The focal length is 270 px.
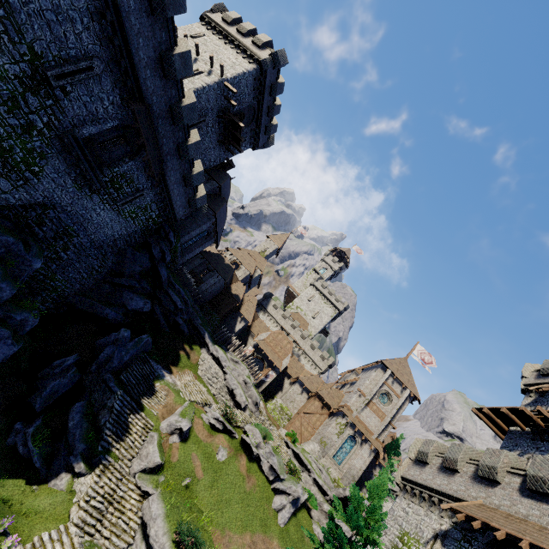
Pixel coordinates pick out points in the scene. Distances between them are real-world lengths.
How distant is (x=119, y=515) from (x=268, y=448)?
1352cm

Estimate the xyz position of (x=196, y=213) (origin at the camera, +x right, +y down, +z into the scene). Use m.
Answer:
(-8.07, -6.31, 28.23)

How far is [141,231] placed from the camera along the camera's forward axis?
83.1ft

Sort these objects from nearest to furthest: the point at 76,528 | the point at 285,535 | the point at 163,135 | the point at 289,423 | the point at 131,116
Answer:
the point at 76,528 → the point at 131,116 → the point at 163,135 → the point at 285,535 → the point at 289,423

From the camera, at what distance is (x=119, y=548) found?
14586 mm

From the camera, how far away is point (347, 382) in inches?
1722

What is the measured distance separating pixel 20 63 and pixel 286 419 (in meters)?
42.4

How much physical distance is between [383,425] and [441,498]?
1877 centimetres

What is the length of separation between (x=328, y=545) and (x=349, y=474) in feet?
69.9

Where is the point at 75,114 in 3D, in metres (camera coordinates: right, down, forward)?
(-10.98, -8.81, 15.11)

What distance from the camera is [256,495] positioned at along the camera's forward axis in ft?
76.1

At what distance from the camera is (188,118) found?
19203 millimetres

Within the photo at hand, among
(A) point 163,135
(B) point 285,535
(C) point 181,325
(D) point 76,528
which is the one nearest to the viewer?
(D) point 76,528

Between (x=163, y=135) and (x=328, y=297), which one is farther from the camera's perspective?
(x=328, y=297)

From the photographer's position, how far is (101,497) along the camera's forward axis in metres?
15.3

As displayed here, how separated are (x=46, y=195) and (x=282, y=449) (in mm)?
33057

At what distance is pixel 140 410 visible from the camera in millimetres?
21484

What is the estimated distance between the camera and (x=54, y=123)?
14.7 meters

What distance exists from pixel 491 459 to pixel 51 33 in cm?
3155

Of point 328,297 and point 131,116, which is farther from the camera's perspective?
point 328,297

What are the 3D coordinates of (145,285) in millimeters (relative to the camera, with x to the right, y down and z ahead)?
(-13250, 1100, 28172)

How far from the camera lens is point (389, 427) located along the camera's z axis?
117 ft

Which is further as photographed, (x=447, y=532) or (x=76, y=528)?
(x=447, y=532)
